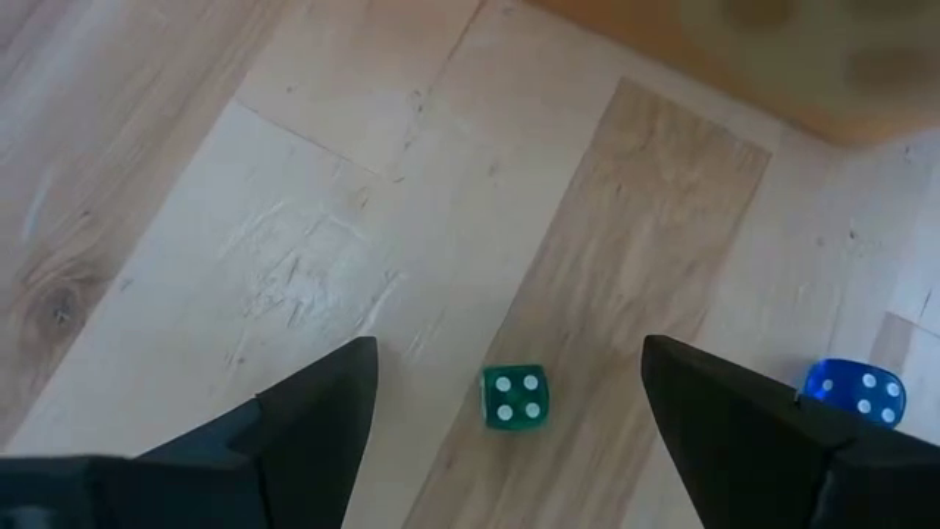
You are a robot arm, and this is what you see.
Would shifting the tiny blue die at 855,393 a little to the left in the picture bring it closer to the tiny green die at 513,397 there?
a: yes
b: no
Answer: a
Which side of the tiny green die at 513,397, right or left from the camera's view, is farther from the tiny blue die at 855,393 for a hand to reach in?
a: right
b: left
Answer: b
